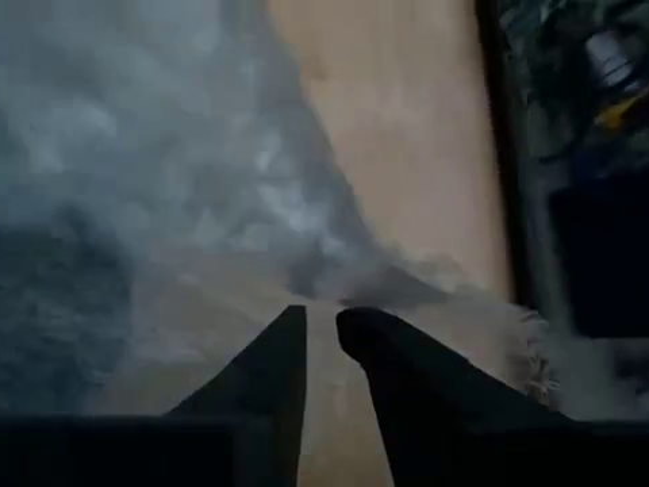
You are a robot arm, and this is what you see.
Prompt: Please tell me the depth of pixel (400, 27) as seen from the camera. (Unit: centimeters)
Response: around 32.9 cm

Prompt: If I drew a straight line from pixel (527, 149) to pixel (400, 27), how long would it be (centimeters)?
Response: around 13.9 cm

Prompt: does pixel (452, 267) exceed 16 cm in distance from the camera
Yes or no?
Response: yes

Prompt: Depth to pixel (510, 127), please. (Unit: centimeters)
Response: around 36.7 cm

